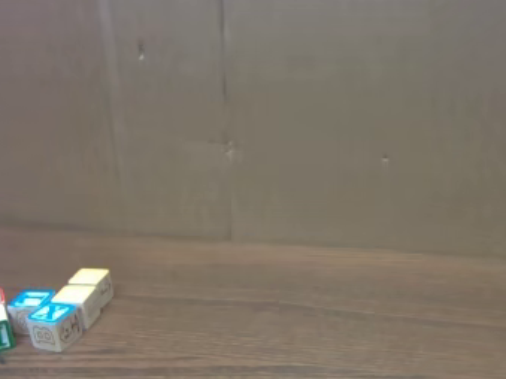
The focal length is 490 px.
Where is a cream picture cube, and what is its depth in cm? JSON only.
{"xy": [82, 296], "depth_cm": 44.2}
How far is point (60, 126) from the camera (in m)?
0.604
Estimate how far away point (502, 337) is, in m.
0.455
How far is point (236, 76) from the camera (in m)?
0.554
